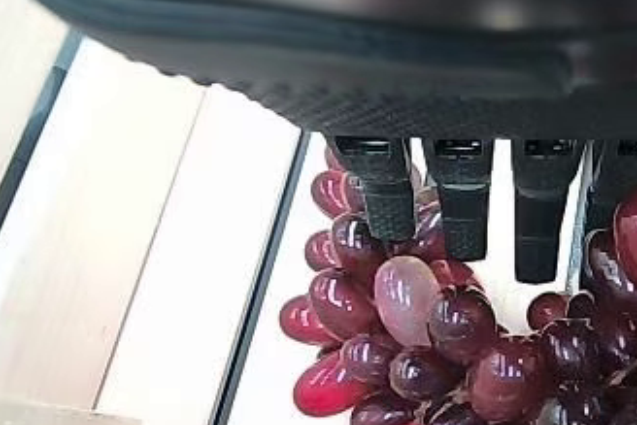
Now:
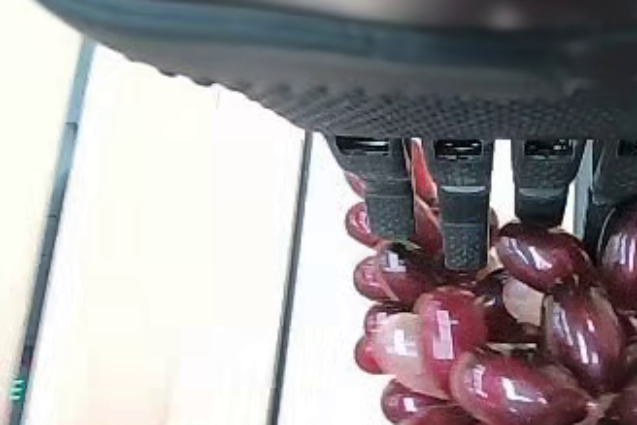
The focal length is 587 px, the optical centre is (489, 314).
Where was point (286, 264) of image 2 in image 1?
[269, 244]
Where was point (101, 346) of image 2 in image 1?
[49, 300]
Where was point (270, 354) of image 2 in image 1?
[238, 334]
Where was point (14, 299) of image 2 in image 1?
out of view
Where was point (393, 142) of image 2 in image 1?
on the gripper
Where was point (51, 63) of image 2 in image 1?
out of view
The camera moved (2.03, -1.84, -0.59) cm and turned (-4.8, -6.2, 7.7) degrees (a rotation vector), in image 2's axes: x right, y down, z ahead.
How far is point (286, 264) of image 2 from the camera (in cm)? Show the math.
In image 1: (269, 244)
Lens distortion: small
Corrected for the turn = (269, 244) rotated by (4.8, 6.2, -7.7) degrees = (326, 222)
Disparity in y = 222 - 264 = -42 px
Pixels from centre = 222 - 314 = -92 px
Depth = (focal length × move down - pixels from centre × move ahead) / disparity = (587 × (-1.84) - (-92) × (-0.59)) / (-42) = (-1080.08 - 54.28) / (-42) = -1134.36 / (-42) = 27.0 cm
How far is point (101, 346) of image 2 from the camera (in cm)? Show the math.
In image 1: (49, 300)
Lens distortion: small
Corrected for the turn = (49, 300) rotated by (4.8, 6.2, -7.7) degrees = (139, 305)
Disparity in y = 305 - 346 = -41 px
Pixels from centre = 305 - 314 = -9 px
Depth = (focal length × move down - pixels from centre × move ahead) / disparity = (587 × (-1.84) - (-9) × (-0.59)) / (-41) = (-1080.08 - 5.31) / (-41) = -1085.39 / (-41) = 26.5 cm
